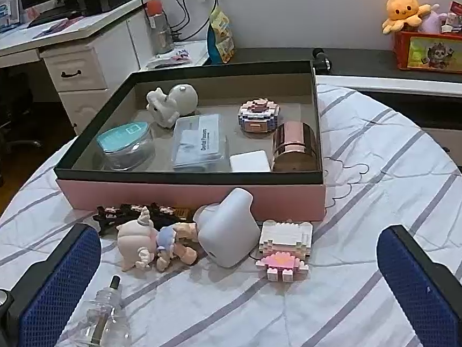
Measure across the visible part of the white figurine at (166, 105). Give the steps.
True span ≈ 6.9 cm
Edge pixels: (151, 116), (193, 87)
Span in pixels = sqrt((193 - 151)^2 + (116 - 87)^2) = 51 px
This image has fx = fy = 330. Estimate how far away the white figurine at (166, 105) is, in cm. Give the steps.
Distance from the camera = focal length * true span / span in pixels = 330 * 6.9 / 51 = 44.6 cm
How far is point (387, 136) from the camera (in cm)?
37.3
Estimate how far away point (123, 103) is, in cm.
47.4
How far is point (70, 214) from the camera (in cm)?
34.1
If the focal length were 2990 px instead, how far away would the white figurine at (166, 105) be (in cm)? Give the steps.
Distance from the camera = focal length * true span / span in pixels = 2990 * 6.9 / 51 = 404.5 cm
